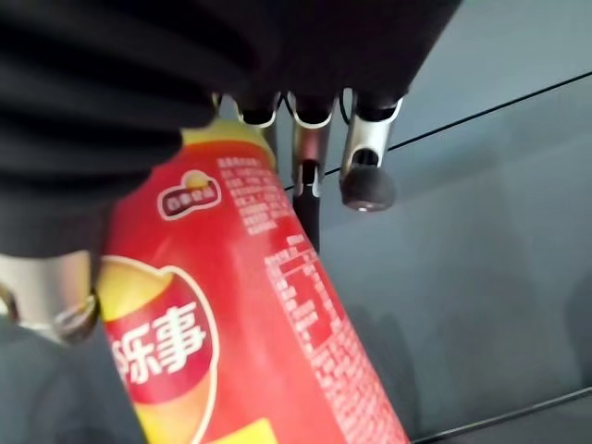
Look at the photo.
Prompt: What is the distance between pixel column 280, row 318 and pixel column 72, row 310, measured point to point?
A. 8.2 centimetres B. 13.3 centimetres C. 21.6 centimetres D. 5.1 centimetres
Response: D

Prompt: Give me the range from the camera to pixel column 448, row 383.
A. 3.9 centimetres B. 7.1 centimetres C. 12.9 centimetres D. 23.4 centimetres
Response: D

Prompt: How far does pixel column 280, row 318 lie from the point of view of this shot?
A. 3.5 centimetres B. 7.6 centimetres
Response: B

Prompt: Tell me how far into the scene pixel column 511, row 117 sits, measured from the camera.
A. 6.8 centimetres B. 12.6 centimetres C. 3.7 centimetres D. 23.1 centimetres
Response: D

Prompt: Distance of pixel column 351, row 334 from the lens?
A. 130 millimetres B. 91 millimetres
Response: B

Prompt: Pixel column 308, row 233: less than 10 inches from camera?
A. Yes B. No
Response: A

